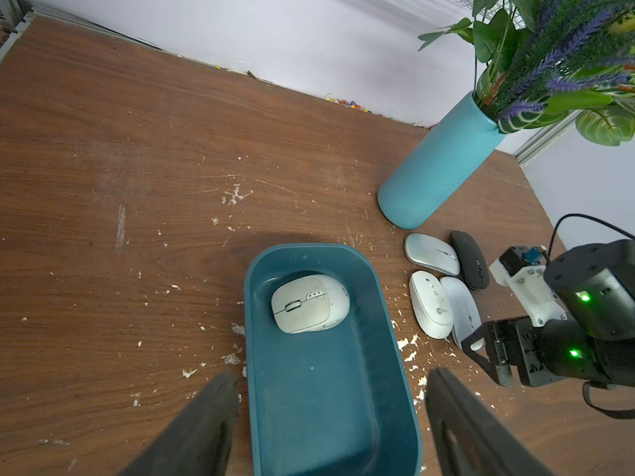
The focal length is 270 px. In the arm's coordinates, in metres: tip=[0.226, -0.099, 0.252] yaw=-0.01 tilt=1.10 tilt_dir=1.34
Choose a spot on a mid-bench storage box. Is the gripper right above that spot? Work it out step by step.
Mid-bench storage box: at (314, 393)
Going straight down, the gripper lands at: (245, 407)
Offset right in the picture ≈ 0.083 m
Offset up in the picture ≈ 0.016 m
Picture right, in the arm's axes = (cos(yaw), sin(yaw)) = (cos(-0.01), sin(-0.01)) = (1.000, -0.010)
Picture up, in the arm's axes = (-sin(yaw), cos(yaw)) = (0.010, 1.000)
Move = offset right × picture right + offset up × picture up = 0.083 × (1.000, -0.010) + 0.016 × (0.010, 1.000) = (0.083, 0.015) m
Target = tip + move = (0.226, -0.099) + (0.083, 0.015) = (0.309, -0.084) m
Distance to move = √(0.083² + 0.015²) = 0.084 m
Lined up (within 0.02 m)? 0.084 ≥ 0.02, so no
